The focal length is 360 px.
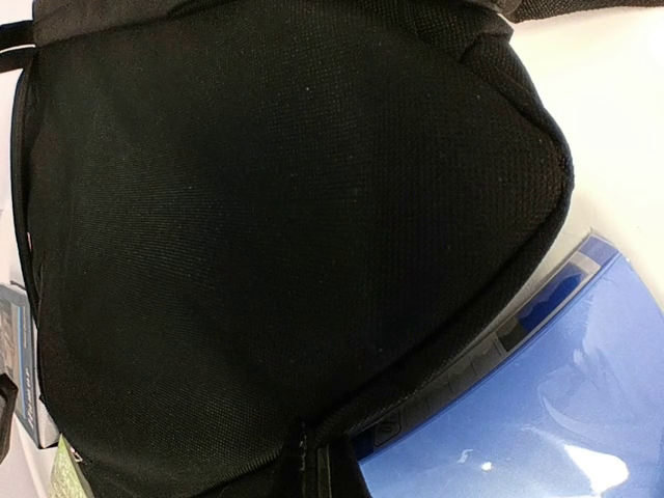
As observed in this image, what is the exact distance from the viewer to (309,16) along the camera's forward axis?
0.335 ft

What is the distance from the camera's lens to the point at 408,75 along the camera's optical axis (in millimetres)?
94

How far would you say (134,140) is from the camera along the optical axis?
0.145 m

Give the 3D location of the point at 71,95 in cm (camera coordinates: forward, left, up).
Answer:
(18.4, 17.1, 10.4)

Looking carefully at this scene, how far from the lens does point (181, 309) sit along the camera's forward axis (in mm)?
123

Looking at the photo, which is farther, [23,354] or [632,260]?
[23,354]

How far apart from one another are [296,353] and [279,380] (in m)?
0.010

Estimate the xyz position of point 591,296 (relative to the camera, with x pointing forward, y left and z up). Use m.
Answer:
(0.090, -0.084, -0.015)

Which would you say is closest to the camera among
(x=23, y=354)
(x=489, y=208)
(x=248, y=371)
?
(x=489, y=208)

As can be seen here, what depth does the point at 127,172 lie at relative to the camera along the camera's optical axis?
14.4 cm

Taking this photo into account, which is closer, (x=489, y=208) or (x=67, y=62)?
(x=489, y=208)

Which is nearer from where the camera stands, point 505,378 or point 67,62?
point 505,378

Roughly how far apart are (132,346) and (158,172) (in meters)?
0.073

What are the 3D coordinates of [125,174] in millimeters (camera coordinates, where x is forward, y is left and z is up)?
(144, 91, 34)

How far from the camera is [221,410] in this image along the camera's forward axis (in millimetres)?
108

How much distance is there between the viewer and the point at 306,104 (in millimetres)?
106

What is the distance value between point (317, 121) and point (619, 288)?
0.110 m

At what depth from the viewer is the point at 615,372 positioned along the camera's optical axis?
8.6cm

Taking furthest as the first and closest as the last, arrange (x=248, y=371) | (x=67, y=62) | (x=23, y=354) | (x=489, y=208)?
(x=23, y=354) → (x=67, y=62) → (x=248, y=371) → (x=489, y=208)

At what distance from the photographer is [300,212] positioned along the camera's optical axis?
0.108m

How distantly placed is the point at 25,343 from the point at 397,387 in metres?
0.414

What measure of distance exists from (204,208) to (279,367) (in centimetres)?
6.1

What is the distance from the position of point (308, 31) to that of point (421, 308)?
93mm
